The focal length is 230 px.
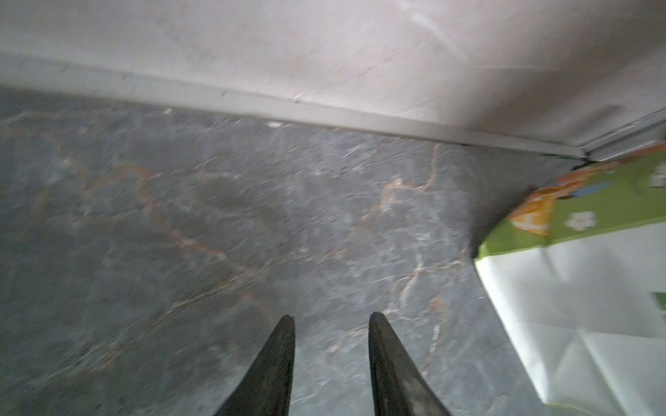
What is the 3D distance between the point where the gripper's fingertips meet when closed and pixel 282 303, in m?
0.05

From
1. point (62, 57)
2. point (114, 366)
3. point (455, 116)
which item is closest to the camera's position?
point (114, 366)

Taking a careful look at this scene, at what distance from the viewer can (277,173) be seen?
15.7 centimetres

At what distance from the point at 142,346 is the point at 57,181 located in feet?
0.27

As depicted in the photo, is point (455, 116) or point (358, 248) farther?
point (455, 116)

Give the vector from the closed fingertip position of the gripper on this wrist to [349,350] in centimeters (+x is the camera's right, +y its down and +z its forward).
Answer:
(1.0, 3.4, 4.4)

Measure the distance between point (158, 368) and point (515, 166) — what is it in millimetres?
374

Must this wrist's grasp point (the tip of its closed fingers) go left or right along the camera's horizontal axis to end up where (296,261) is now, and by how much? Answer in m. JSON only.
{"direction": "left", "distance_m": 0.021}

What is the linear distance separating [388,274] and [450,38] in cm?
17.1

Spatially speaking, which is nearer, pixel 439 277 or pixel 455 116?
pixel 439 277

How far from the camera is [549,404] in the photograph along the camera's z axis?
185 millimetres

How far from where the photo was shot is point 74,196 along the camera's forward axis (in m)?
0.11

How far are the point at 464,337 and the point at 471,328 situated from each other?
1.1cm

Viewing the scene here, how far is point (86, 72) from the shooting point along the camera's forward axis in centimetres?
13.0

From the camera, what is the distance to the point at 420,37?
17.0 centimetres

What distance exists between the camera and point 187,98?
149mm

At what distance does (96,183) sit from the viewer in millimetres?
116

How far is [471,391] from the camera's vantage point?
163mm

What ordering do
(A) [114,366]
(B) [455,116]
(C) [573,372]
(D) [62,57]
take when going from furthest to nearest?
(B) [455,116], (C) [573,372], (D) [62,57], (A) [114,366]

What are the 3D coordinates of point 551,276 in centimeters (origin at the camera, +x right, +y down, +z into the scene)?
(14.8, 5.0, 15.8)

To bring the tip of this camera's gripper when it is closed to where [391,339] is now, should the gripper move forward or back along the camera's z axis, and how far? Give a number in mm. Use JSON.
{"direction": "back", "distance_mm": 17}

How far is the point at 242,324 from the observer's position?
121mm

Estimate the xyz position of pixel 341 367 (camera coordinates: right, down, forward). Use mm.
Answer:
(5, 91, 134)

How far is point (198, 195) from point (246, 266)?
47 mm

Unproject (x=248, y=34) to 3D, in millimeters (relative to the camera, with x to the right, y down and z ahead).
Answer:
(-53, -95, 146)

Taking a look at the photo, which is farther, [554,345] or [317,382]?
[554,345]

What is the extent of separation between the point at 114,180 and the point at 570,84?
416 mm
